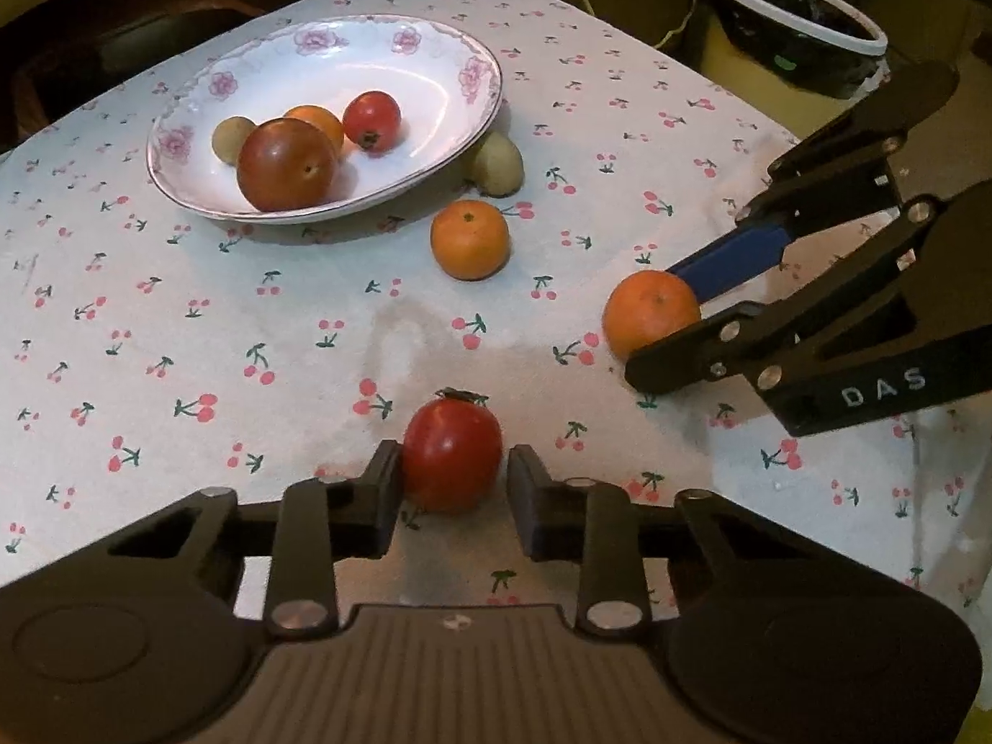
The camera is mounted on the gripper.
What's the actual width across the red tomato?
Options: 28mm | 14mm
28mm
